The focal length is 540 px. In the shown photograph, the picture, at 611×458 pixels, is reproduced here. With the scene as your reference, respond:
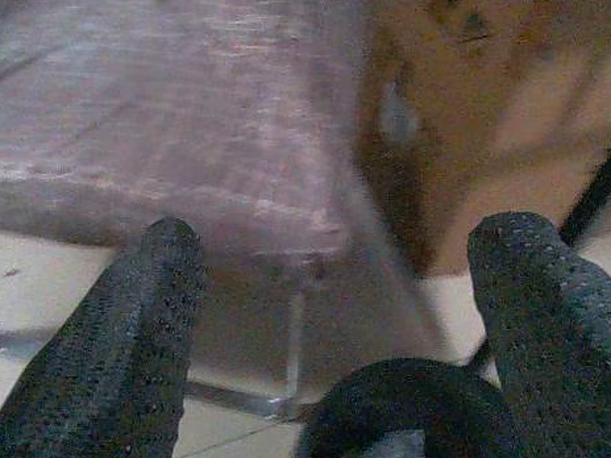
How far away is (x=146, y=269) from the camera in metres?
0.081

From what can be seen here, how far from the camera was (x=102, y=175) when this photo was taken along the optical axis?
0.366 metres

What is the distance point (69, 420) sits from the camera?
5.9 cm

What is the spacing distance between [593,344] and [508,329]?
25mm

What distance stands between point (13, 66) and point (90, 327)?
0.448 metres

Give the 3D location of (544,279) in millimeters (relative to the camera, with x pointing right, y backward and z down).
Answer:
(34, -77, 7)

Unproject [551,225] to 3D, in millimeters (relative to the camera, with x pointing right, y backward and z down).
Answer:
(41, -91, -1)

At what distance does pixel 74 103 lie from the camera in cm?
40.6

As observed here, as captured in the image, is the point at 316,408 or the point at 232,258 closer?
the point at 232,258

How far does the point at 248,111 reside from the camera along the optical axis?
0.404m

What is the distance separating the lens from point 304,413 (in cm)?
68.2

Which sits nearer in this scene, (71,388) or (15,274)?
(71,388)

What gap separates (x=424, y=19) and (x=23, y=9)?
0.469 m

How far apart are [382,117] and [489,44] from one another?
1.020ft

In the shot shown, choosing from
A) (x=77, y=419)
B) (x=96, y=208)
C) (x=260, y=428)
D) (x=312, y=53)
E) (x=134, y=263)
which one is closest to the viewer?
(x=77, y=419)

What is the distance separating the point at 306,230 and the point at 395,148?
1.748 feet

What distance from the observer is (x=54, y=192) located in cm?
37.4

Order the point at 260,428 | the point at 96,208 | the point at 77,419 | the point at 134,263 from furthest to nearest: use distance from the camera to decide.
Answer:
the point at 260,428, the point at 96,208, the point at 134,263, the point at 77,419

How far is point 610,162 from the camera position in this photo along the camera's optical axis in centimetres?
43.2

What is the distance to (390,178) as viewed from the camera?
0.894 m

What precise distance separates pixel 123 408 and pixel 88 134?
36.2cm

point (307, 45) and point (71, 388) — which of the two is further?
point (307, 45)

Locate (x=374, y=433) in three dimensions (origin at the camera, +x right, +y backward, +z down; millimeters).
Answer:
(74, -594, 222)
